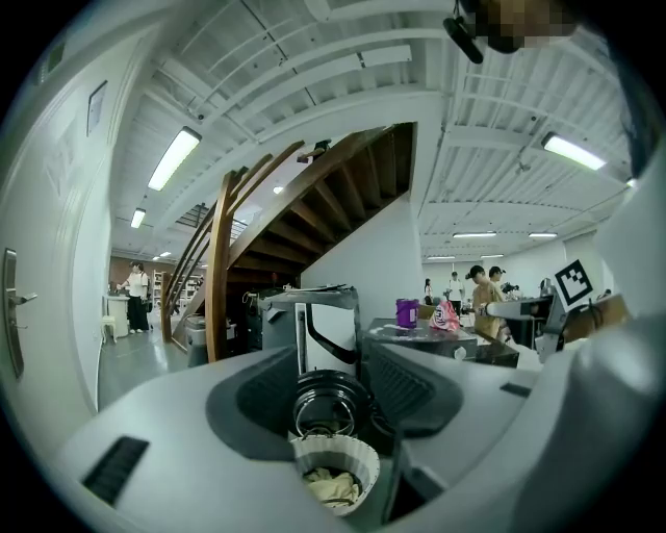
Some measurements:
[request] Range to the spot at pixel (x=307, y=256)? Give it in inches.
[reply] ~92.8 inches
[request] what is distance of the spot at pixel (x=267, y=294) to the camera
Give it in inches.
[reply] ~67.9 inches
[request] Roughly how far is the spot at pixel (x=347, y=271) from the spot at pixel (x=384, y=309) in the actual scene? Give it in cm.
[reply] ~74.2 centimeters
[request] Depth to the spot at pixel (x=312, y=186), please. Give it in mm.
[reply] ~1156 millimeters
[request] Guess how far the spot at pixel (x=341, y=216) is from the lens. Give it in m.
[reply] ~1.813 meters
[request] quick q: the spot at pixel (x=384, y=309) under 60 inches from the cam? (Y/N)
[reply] N
